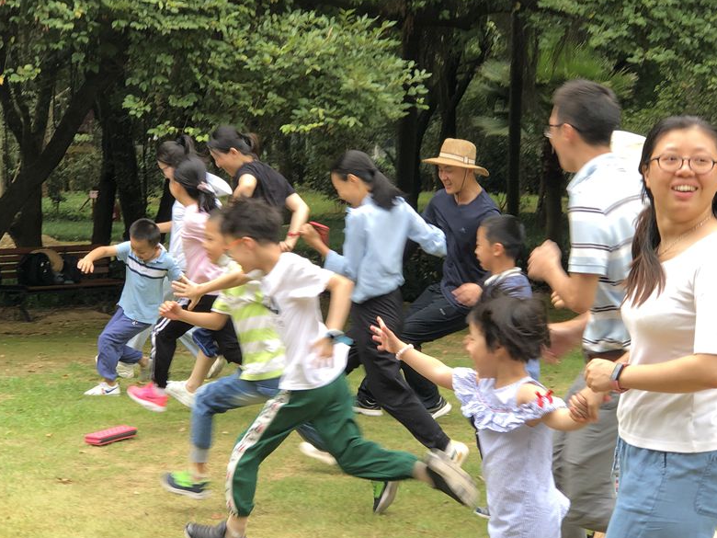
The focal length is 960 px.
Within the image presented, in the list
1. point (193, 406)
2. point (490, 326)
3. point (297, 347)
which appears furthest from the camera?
point (193, 406)

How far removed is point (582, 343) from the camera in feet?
12.0

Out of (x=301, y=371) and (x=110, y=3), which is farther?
(x=110, y=3)

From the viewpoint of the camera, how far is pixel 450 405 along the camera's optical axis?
7509mm

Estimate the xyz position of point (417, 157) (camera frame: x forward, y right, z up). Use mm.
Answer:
(18856, 1159, 2174)

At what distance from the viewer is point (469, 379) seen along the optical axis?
3600 millimetres

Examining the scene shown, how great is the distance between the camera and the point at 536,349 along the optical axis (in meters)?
3.40

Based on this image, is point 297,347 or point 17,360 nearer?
point 297,347

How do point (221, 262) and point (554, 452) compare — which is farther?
point (221, 262)

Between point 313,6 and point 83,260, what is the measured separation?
207 inches

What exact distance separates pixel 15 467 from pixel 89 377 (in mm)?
2976

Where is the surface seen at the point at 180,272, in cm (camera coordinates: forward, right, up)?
(753, -139, -3)

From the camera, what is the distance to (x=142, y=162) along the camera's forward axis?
17.4m

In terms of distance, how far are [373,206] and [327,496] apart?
1653mm

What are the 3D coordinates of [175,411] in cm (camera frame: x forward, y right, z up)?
(729, -139, -108)

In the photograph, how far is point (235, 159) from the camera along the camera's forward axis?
22.9ft

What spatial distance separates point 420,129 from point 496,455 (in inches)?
748

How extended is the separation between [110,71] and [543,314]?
8690 mm

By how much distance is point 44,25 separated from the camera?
933 cm

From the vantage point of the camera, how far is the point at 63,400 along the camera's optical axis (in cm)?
768

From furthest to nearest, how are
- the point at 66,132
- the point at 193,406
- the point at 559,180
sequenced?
the point at 559,180 > the point at 66,132 > the point at 193,406

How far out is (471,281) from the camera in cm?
617

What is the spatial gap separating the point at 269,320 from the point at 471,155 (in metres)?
2.30
